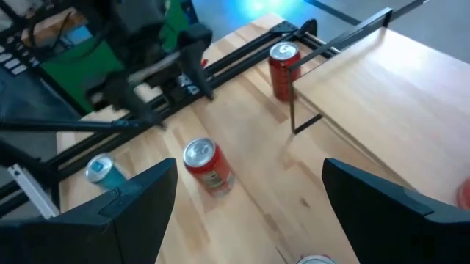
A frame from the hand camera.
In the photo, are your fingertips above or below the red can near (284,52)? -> Below
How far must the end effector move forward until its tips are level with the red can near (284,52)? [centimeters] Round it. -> About 40 cm
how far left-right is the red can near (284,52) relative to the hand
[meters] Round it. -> 0.09 m to the right
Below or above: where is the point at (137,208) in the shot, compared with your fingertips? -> Below
